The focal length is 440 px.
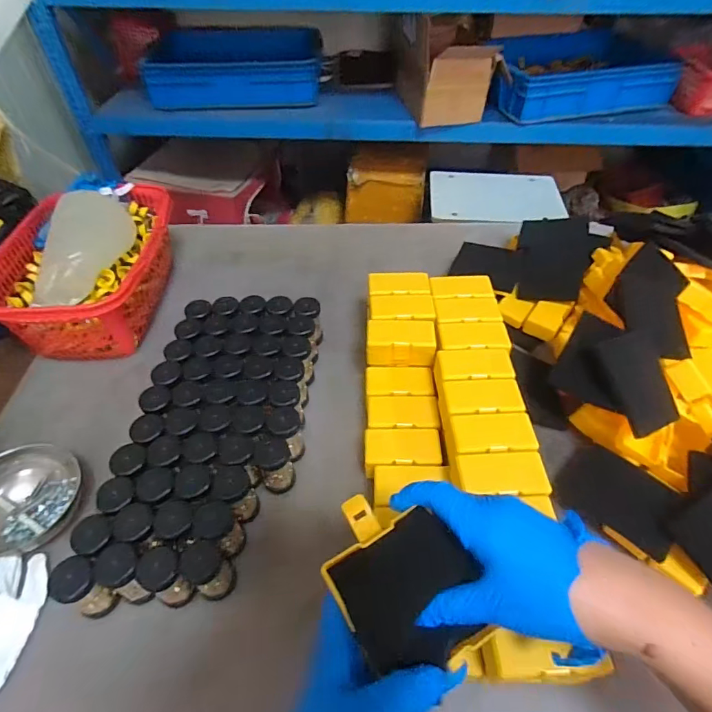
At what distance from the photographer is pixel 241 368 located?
0.507m

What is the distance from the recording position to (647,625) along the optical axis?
8.35 inches

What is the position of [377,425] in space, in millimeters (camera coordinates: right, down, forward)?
(24, 77, 484)

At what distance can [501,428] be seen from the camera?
435 mm

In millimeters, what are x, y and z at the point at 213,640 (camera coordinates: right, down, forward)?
(-129, 258, 395)

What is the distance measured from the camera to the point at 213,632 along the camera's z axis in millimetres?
398

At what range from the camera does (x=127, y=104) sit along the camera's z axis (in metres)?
1.377

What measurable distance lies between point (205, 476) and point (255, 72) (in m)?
1.226

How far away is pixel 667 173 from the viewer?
4.959 ft

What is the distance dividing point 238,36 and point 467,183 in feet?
2.809

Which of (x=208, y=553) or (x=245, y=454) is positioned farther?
(x=245, y=454)

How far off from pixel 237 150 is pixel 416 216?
0.730 metres

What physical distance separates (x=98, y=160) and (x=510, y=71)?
1.229 metres

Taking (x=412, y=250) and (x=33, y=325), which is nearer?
(x=33, y=325)

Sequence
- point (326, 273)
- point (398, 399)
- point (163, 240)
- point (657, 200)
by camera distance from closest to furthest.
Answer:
point (398, 399) < point (163, 240) < point (326, 273) < point (657, 200)

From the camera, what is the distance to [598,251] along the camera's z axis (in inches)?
23.66

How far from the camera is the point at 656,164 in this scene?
1.547 m

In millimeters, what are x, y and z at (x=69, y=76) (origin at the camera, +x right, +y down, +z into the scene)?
(-750, -732, 1143)

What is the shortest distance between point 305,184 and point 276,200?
0.135 metres

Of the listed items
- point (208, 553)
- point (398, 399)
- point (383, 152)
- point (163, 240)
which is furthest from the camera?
point (383, 152)

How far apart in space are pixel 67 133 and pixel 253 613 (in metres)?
1.443

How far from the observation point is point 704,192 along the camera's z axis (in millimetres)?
1392

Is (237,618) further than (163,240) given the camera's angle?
No
